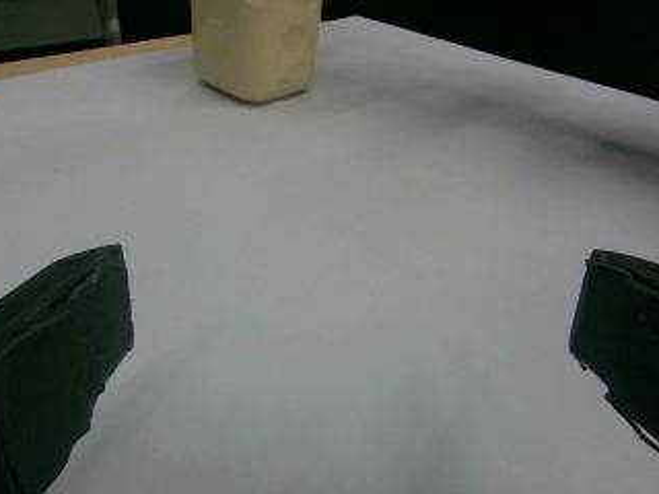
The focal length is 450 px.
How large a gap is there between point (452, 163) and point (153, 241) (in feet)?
0.704

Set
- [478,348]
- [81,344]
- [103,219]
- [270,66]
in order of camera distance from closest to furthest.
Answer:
[81,344] < [478,348] < [103,219] < [270,66]

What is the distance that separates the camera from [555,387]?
7.19 inches

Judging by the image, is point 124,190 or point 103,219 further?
point 124,190

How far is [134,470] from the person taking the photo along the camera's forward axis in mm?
134

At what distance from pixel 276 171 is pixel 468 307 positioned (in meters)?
0.146

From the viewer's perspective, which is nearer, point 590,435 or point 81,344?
point 81,344

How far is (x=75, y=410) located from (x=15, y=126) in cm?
30.0

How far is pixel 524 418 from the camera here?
0.169 meters

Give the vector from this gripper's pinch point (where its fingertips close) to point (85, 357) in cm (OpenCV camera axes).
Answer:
(-4.3, 1.0, -4.4)

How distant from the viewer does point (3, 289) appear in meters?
0.180

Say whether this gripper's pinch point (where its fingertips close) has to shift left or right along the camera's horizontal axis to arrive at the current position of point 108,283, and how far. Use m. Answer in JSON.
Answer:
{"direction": "left", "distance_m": 0.044}

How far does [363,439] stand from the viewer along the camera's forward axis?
154mm

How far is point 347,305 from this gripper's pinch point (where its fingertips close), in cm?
9.0

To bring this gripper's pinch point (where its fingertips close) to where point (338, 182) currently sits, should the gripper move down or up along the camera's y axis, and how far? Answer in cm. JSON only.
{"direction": "up", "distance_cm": 4.9}

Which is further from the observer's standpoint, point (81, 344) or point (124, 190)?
point (124, 190)

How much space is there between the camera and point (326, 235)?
0.788ft

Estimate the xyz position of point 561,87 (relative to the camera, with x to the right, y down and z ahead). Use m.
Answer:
(0.256, -0.177, 0.504)

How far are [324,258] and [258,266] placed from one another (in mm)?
34

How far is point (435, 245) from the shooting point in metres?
0.246

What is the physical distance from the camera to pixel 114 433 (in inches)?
5.59

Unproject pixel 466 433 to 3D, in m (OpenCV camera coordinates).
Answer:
(0.049, 0.067, 0.161)

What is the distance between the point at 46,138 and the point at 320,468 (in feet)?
0.879

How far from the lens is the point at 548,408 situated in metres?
0.175

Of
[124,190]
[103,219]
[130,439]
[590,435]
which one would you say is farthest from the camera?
[124,190]

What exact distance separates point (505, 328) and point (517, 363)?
0.064ft

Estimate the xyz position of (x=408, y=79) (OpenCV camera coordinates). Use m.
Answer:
(0.081, -0.173, 0.464)
